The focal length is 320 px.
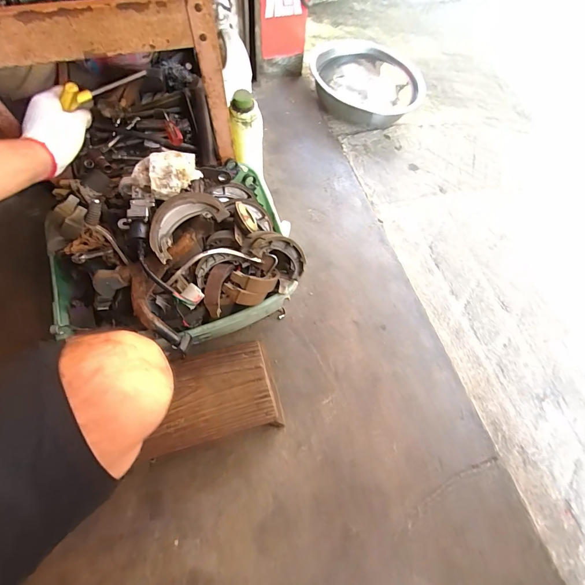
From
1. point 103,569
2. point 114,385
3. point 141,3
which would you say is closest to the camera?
point 114,385

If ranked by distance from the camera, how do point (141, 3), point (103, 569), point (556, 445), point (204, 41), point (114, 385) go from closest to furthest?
1. point (114, 385)
2. point (141, 3)
3. point (204, 41)
4. point (103, 569)
5. point (556, 445)

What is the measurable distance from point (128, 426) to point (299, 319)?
1.627 ft

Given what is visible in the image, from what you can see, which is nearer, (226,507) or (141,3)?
(141,3)

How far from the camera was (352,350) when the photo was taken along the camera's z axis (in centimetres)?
73.3

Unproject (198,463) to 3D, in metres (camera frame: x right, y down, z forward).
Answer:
(-0.187, 0.341, 0.641)

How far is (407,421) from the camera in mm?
685

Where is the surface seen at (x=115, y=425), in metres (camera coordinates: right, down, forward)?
(-0.156, 0.117, 0.284)

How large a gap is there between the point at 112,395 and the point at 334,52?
3.904 feet

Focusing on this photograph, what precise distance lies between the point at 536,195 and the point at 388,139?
1.861ft

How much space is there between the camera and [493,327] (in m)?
0.801

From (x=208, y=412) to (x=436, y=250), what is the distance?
2.281 ft

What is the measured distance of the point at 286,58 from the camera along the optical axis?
0.990m

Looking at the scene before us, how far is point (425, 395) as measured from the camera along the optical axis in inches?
27.88

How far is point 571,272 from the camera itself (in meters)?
0.981

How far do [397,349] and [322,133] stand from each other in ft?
2.238

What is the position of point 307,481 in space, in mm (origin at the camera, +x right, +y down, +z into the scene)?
(29, 370, 631)

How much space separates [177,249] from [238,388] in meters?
0.268

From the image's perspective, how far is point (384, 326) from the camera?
756 millimetres

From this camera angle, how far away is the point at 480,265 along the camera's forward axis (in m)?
0.883

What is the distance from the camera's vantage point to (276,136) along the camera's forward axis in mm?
959

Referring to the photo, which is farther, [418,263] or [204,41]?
[418,263]
